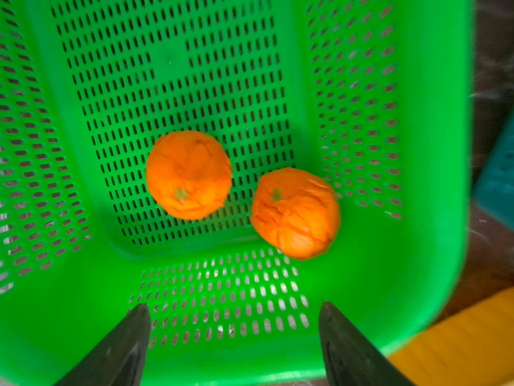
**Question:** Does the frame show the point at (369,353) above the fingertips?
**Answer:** no

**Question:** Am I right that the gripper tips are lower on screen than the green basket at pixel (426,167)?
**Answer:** yes

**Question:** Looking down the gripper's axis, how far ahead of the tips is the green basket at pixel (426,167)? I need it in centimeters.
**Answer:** 2.5

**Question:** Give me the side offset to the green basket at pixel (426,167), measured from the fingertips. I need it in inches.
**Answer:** right by 3.3

